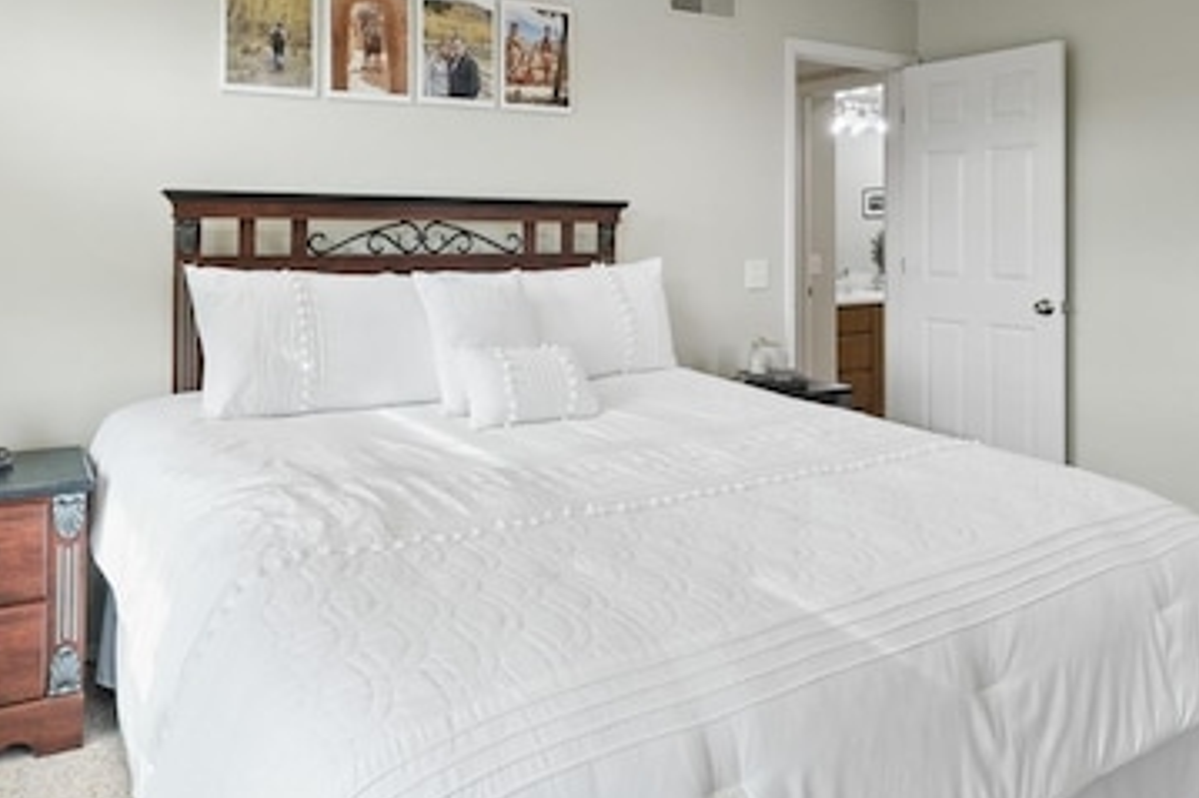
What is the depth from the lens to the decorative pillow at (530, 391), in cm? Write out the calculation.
Opposite edges: (463, 392), (591, 382)
True size parallel to the image plane ≈ 35.0 cm
Size in the image = √((591 − 463)² + (392 − 382)²) = 128 px
Focal length ≈ 1020 px
Depth = focal length × true size / size in the image = 1020 × 35.0 / 128 = 278.9 cm
